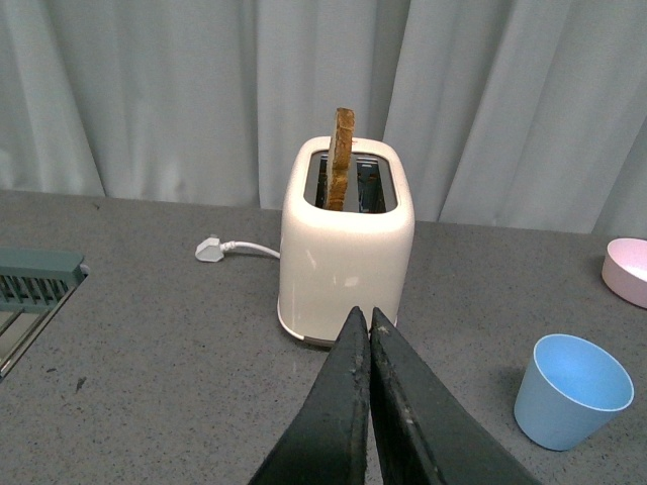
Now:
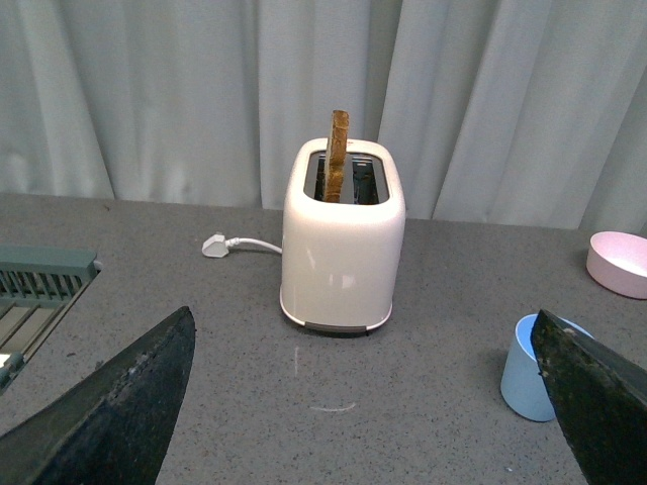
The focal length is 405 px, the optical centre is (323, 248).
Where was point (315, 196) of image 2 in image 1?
[317, 201]
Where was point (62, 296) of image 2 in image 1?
[47, 301]
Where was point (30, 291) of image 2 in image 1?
[13, 295]
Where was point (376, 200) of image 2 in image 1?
[382, 206]
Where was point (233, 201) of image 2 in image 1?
[229, 200]
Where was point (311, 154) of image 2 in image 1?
[313, 154]
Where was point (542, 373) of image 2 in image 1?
on the gripper
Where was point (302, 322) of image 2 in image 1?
[301, 337]
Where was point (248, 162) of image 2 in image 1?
[245, 159]
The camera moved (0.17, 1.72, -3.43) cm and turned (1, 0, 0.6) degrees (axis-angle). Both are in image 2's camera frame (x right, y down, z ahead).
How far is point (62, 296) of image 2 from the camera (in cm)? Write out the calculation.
Match in image 1: (47, 301)
Lens distortion: small
Without the rotation = (47, 301) rotated by (-1, 0, -0.6) degrees = (47, 311)
Shift in x = 47 - 62 = -15 px
Pixels from centre = 47 - 323 = -276 px
Depth = (focal length × move right - pixels from centre × move ahead) / shift = (405 × 0.17 - (-276) × (-3.43)) / (-15) = (68.85 - 946.68) / (-15) = -877.83 / (-15) = 58.5 cm
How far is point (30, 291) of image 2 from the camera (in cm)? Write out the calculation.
Match in image 1: (13, 295)
Lens distortion: small
Without the rotation = (13, 295) rotated by (-1, 0, -0.6) degrees = (13, 305)
Shift in x = 13 - 30 = -17 px
Pixels from centre = 13 - 323 = -310 px
Depth = (focal length × move right - pixels from centre × move ahead) / shift = (405 × 0.17 - (-310) × (-3.43)) / (-17) = (68.85 - 1063.3) / (-17) = -994.45 / (-17) = 58.5 cm
